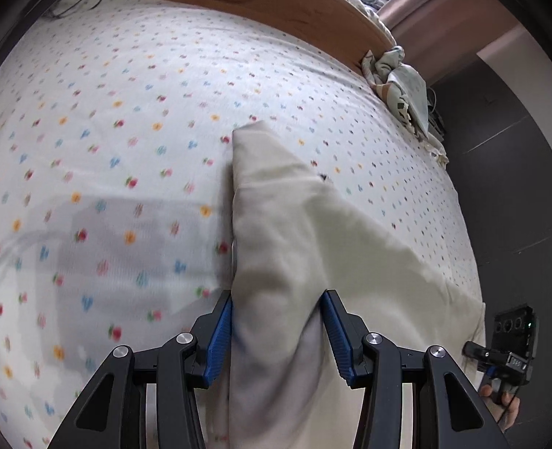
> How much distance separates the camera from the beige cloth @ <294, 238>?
Its depth is about 0.118 meters.
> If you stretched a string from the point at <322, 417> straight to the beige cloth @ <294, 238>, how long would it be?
Close to 0.112 meters.
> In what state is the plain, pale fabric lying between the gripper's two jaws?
It is rumpled, with visible creases.
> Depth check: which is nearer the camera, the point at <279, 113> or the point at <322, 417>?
Pretty sure it's the point at <322, 417>.
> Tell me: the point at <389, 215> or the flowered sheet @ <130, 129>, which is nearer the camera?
That would be the flowered sheet @ <130, 129>.
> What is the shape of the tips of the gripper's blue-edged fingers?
Tapered and pointed
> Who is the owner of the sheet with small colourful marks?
The photo cannot show this.
